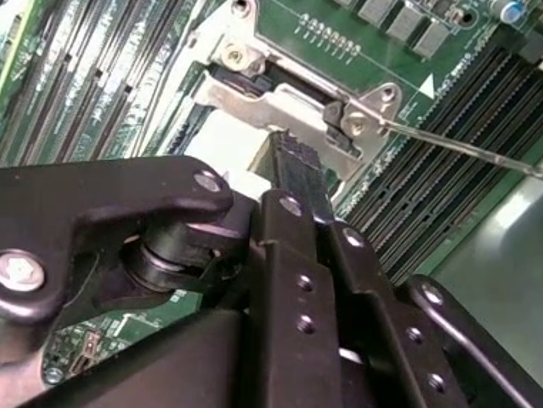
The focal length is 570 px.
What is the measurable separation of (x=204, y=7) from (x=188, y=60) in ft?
0.055

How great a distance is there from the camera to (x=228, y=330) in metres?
0.084

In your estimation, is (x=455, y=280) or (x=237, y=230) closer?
(x=237, y=230)

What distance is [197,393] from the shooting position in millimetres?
71

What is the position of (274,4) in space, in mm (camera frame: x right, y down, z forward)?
(1, -60, 170)

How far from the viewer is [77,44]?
0.169 metres

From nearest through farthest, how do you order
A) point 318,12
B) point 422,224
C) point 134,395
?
point 134,395 → point 318,12 → point 422,224

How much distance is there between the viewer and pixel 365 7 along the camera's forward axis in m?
0.166

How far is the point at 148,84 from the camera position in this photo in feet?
0.585

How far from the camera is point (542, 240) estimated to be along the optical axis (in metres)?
0.198

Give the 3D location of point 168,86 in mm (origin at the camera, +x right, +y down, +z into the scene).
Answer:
(-33, -38, 179)

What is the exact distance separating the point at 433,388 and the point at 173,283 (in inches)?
2.04

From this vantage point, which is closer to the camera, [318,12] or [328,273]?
[328,273]

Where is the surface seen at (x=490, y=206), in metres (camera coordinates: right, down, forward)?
(0.081, 0.001, 0.214)

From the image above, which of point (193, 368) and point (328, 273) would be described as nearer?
point (193, 368)

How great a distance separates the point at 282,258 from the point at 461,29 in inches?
4.63

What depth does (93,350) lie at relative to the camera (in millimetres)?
238

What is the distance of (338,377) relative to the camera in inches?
3.04

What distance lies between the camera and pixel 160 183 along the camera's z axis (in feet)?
0.345

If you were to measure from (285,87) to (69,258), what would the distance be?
10.8 cm

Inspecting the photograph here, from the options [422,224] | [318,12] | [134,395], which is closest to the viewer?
[134,395]

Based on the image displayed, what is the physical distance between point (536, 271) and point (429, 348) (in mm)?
117

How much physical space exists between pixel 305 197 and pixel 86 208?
0.061m
